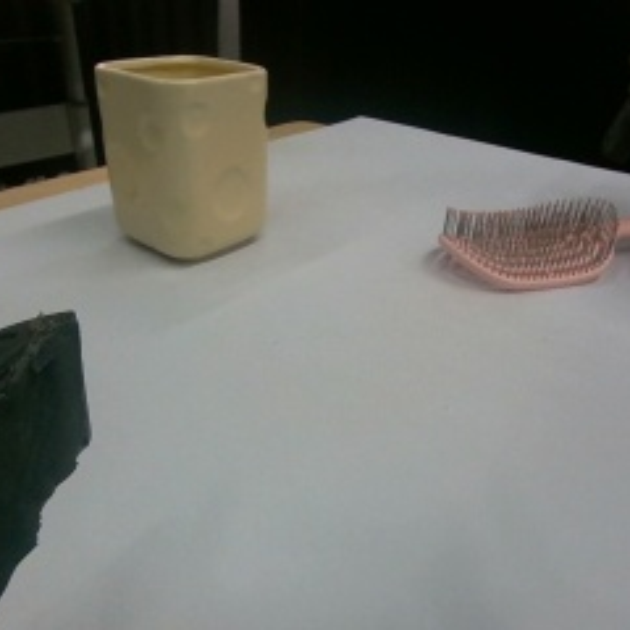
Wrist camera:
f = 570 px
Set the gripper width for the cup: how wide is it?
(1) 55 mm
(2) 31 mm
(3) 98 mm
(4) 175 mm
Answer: (3)
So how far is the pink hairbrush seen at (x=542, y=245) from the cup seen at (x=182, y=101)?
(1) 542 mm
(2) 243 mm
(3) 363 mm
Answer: (2)
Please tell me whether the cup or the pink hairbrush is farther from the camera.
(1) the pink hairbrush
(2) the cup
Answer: (1)
